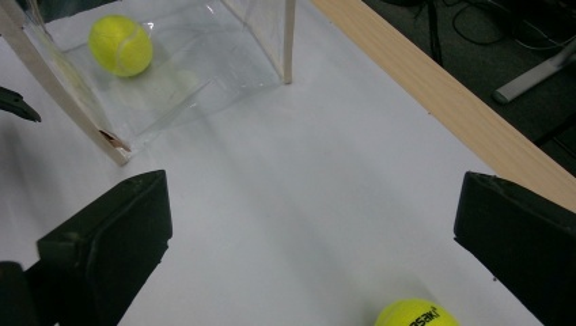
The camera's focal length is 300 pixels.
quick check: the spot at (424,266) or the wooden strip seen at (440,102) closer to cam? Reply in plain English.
The spot at (424,266) is closer to the camera.
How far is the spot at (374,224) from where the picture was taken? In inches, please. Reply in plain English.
Roughly 12 inches.
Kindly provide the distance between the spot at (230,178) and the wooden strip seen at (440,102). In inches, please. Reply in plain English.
12 inches or so.
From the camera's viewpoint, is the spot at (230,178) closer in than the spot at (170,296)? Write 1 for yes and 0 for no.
0
